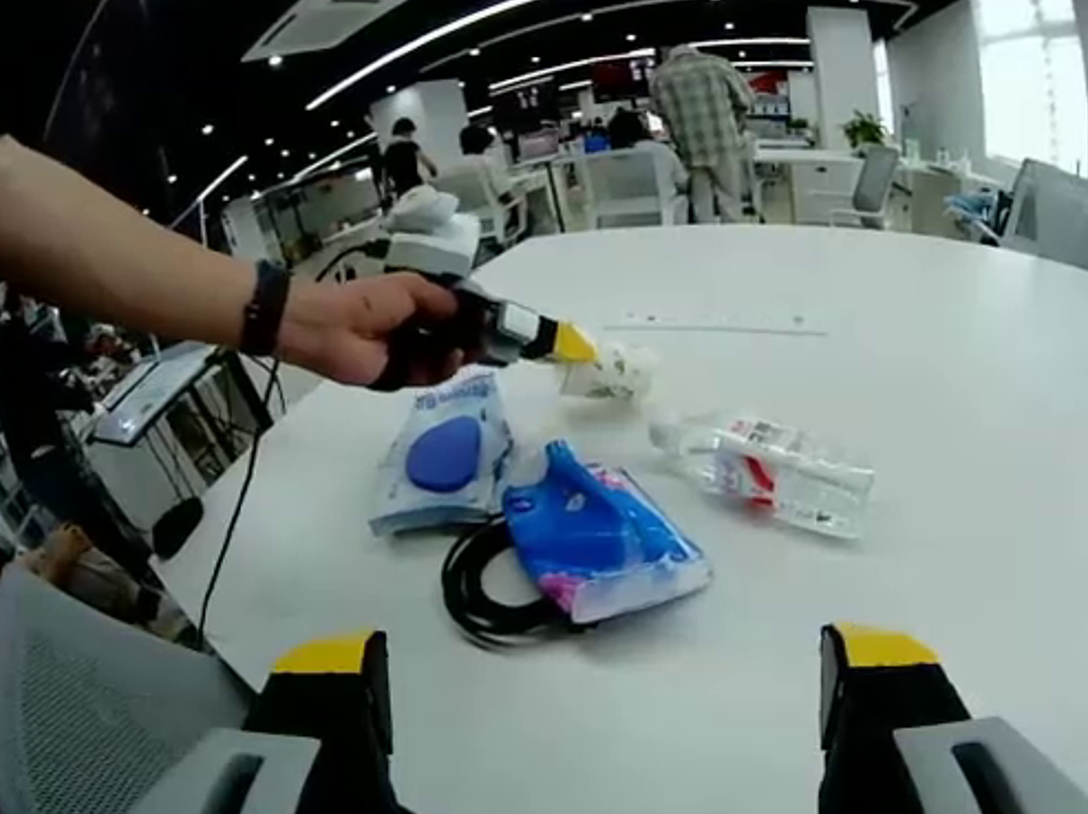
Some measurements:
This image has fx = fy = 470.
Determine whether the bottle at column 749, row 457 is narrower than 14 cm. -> yes
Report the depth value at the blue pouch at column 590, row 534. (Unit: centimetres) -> 27.5 cm
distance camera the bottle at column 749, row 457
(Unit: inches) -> 11.7 in
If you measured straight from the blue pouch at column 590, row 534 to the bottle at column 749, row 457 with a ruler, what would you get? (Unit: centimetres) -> 11.5 cm
